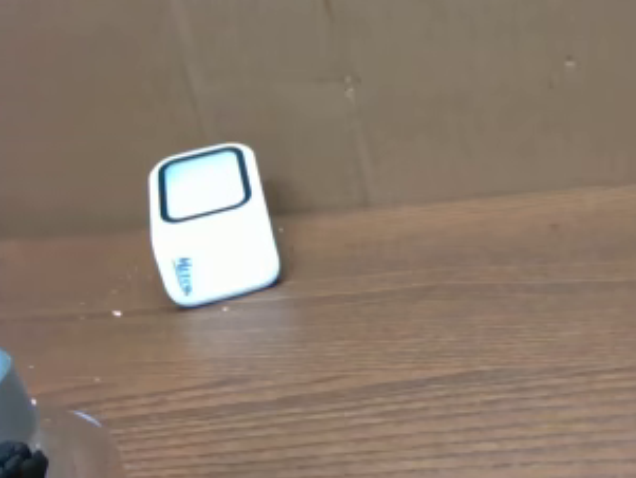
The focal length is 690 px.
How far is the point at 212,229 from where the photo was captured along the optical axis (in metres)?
0.534

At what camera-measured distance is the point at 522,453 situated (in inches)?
13.20

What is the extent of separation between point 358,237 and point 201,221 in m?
0.140

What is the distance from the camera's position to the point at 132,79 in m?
0.674

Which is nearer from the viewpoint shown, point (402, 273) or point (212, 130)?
point (402, 273)

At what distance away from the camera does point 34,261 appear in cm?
72.3

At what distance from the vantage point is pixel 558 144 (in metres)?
0.586

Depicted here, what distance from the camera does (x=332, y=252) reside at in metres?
0.589

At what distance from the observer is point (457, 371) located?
0.406 meters

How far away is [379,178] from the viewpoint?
0.651 meters

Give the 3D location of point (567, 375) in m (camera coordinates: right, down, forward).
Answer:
(0.143, 0.078, 0.379)

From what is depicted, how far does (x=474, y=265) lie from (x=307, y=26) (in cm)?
25.7

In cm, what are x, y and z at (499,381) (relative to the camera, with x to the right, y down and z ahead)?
(10.6, 8.3, 38.9)

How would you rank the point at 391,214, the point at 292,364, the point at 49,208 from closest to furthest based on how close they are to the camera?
the point at 292,364 → the point at 391,214 → the point at 49,208

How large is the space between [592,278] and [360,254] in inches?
7.57

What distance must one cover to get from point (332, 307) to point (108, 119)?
13.16 inches

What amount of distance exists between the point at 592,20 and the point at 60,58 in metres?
0.490

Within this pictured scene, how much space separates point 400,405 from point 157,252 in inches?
9.30

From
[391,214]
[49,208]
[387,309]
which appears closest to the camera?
[387,309]

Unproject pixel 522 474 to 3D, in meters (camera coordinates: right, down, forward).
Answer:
(0.099, 0.114, 0.323)

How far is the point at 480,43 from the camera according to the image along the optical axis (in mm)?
566

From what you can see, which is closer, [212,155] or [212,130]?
[212,155]

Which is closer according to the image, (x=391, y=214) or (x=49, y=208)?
(x=391, y=214)
